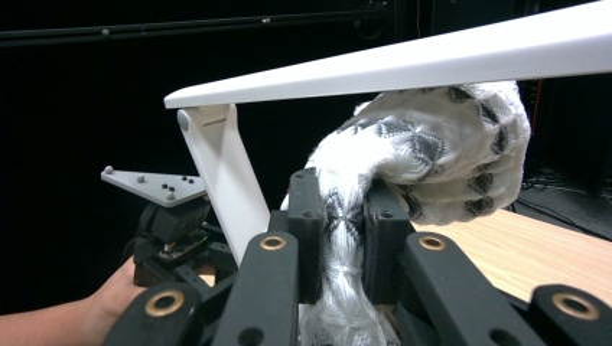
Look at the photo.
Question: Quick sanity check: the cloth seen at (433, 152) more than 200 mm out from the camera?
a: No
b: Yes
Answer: a

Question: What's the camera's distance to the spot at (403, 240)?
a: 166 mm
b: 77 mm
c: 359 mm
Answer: b

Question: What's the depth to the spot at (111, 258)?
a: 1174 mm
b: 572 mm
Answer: a

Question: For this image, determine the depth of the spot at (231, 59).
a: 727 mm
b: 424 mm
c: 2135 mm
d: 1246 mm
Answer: d

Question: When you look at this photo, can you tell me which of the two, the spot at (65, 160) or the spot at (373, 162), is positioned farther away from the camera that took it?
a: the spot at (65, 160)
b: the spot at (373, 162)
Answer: a

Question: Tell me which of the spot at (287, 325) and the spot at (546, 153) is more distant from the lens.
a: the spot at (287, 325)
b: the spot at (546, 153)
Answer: b

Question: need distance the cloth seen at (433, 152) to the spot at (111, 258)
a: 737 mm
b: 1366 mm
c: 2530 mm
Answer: b

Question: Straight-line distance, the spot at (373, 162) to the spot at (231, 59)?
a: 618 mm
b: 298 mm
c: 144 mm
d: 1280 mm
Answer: d

